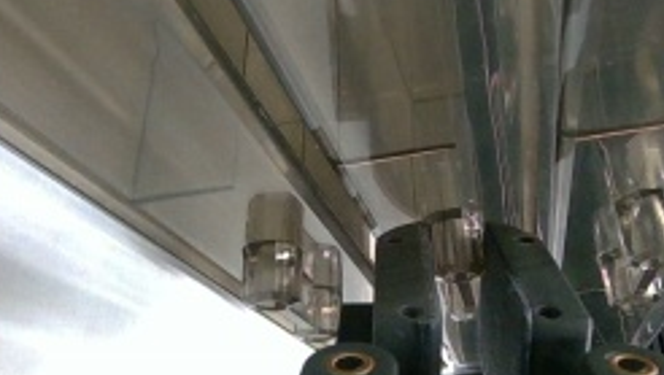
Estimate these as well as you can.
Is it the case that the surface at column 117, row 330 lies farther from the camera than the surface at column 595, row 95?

Yes.

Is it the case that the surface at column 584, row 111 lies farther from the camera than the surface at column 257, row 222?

No.

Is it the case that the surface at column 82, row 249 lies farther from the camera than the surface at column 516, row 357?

Yes.

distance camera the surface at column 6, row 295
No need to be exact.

~8 centimetres.

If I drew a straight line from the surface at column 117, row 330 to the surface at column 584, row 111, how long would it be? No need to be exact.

~8 centimetres.

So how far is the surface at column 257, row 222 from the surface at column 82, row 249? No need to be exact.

~3 centimetres.

